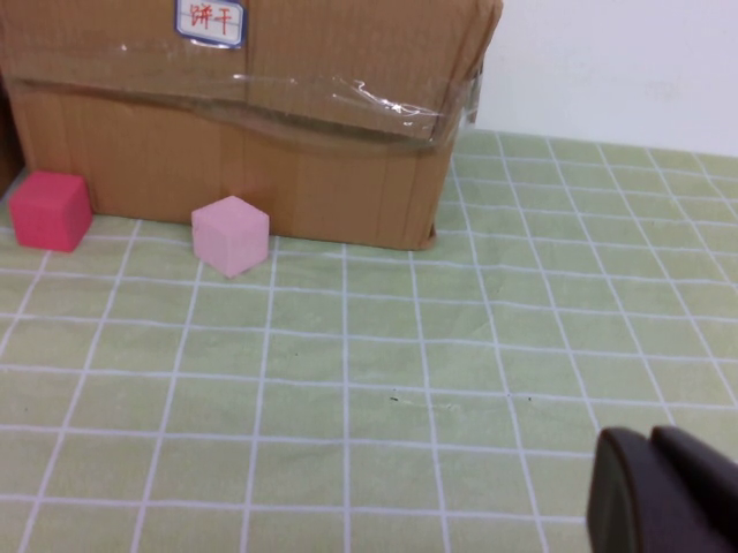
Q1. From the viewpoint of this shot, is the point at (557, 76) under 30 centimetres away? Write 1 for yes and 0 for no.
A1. 0

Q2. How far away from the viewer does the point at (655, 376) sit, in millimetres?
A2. Around 472 millimetres.

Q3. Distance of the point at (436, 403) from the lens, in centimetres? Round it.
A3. Around 42 centimetres.

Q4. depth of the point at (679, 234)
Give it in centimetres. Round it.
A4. Around 61 centimetres.

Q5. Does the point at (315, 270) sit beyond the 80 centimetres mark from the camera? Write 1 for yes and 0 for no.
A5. 0

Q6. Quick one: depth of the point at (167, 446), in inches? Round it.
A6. Around 15 inches.

